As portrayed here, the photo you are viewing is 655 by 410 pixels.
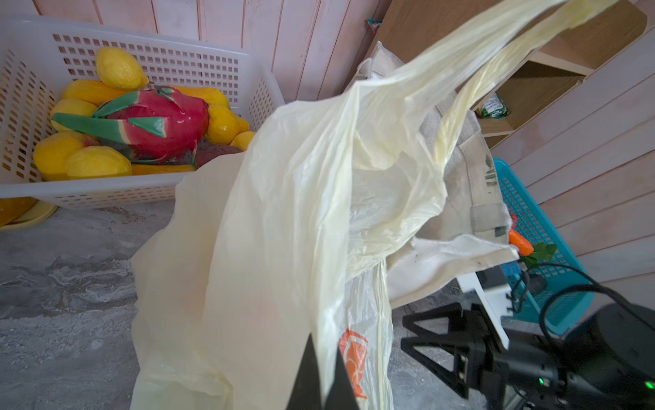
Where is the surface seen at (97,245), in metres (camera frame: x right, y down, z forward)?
(-0.299, 0.042, 0.307)

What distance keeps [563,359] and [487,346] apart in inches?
2.59

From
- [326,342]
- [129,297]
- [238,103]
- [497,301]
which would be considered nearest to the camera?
[326,342]

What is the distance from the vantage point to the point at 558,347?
0.237m

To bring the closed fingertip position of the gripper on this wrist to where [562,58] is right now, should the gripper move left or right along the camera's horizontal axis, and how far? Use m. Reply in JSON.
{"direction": "right", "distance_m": 0.368}

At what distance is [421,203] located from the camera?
159mm

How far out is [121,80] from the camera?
0.336 metres

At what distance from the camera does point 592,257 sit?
54.4 cm

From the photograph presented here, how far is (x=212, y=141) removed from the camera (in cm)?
39.8

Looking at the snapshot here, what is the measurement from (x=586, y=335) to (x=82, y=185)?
50.6 cm

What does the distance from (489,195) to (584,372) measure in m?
0.171

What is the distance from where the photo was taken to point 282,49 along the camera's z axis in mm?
494

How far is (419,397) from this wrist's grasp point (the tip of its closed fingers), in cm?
39.4

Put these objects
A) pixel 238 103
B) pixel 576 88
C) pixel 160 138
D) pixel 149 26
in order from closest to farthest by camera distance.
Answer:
pixel 160 138 < pixel 149 26 < pixel 238 103 < pixel 576 88

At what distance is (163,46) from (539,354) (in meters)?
0.637

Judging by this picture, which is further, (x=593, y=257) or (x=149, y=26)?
(x=593, y=257)

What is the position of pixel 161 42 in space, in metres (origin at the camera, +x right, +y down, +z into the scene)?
(-0.256, -0.254, 0.370)

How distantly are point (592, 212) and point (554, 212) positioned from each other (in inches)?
2.46

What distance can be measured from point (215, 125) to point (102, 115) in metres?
0.139

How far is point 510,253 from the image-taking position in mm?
207

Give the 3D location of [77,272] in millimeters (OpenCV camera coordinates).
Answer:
(-306, 71, 288)

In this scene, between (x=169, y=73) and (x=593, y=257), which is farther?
(x=593, y=257)

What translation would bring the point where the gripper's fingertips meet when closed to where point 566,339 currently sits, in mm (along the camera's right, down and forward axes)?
(247, 68, 135)

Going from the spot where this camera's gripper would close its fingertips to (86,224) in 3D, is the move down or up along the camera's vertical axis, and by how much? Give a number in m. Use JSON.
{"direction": "up", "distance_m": 0.035}

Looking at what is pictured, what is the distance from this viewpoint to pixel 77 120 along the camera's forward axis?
0.973 feet

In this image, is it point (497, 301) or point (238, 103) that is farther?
point (238, 103)

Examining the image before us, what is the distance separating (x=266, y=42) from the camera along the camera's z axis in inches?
18.56
